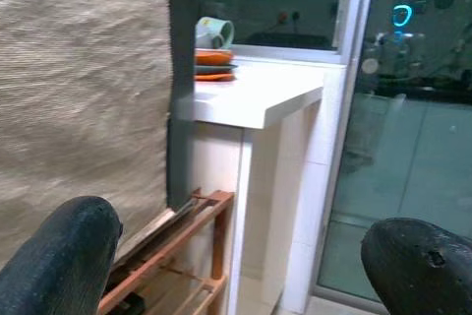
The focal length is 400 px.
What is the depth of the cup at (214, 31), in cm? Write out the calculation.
Real size ~ 7.5 cm
Opposite edges: (214, 18), (214, 48)
Size in the image = 48 - 18 = 30 px
Depth = focal length * real size / size in the image = 400 * 7.5 / 30 = 100.0 cm
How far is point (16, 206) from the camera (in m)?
0.302
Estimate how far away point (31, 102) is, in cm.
29.5
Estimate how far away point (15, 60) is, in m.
0.277
